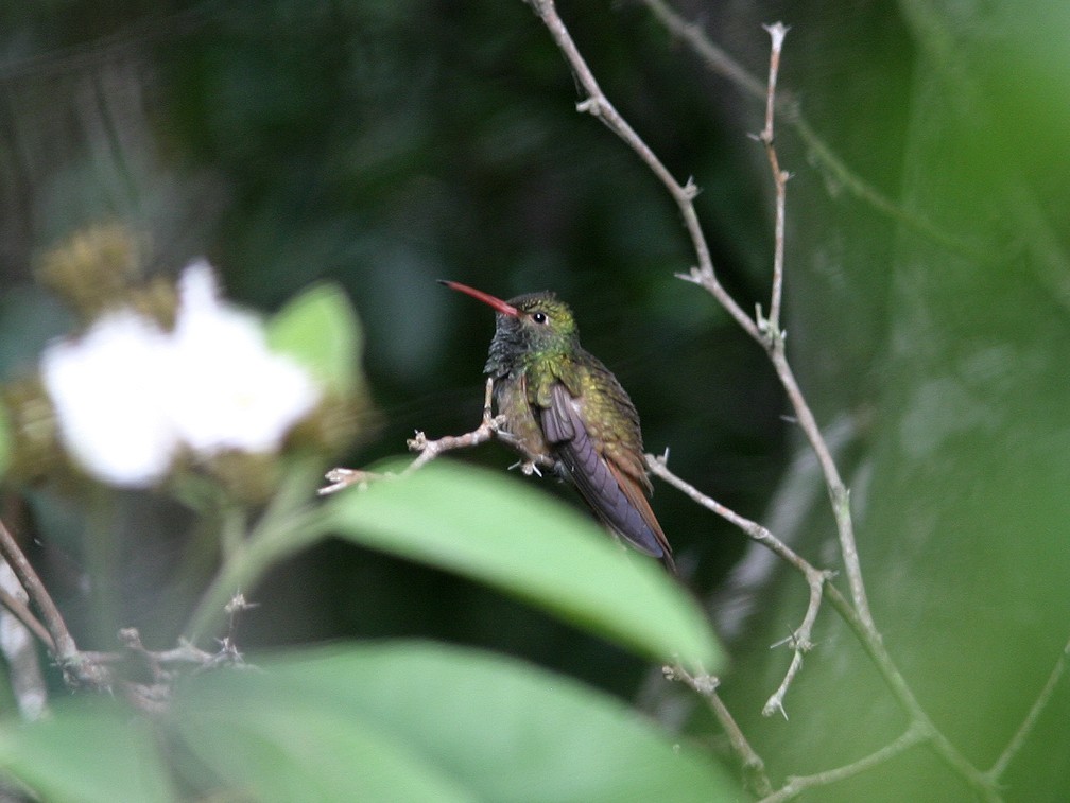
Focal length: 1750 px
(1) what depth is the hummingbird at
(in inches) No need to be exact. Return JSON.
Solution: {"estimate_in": 16}
